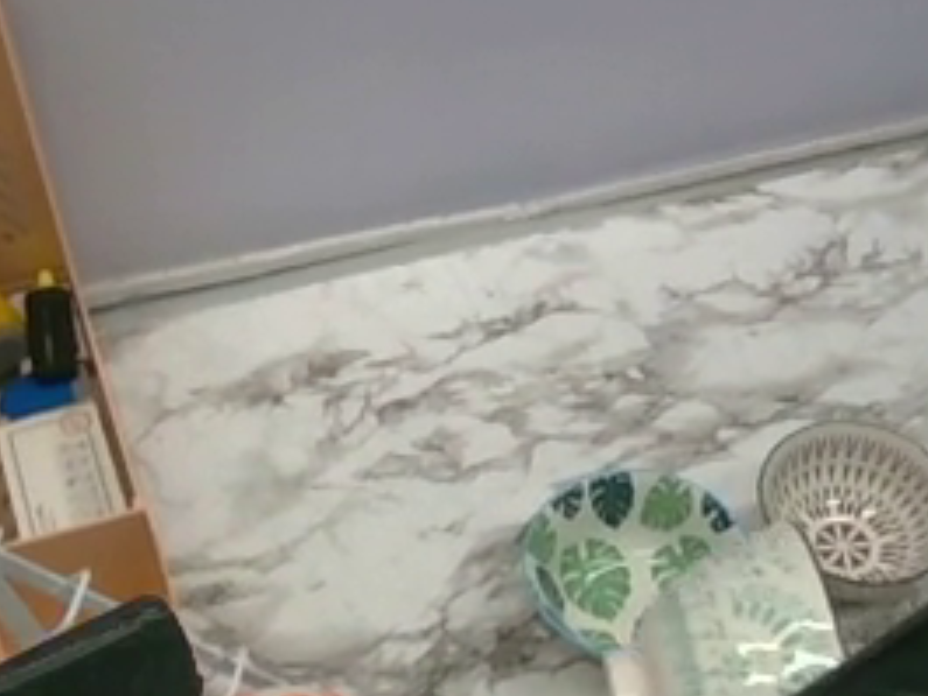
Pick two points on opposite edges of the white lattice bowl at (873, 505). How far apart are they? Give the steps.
Real size ≈ 10.8 cm
Edges: (803, 432), (927, 575)
Size in pixels = √((927 - 803)² + (575 - 432)²) = 189 px
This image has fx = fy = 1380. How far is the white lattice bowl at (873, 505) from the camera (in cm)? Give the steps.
Distance = focal length × real size / size in pixels = 1380 × 10.8 / 189 = 78.9 cm
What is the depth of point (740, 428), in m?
0.865
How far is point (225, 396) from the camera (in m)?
0.836
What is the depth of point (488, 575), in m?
0.774
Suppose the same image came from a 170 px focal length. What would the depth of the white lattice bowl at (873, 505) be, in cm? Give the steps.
Distance = focal length × real size / size in pixels = 170 × 10.8 / 189 = 9.7 cm
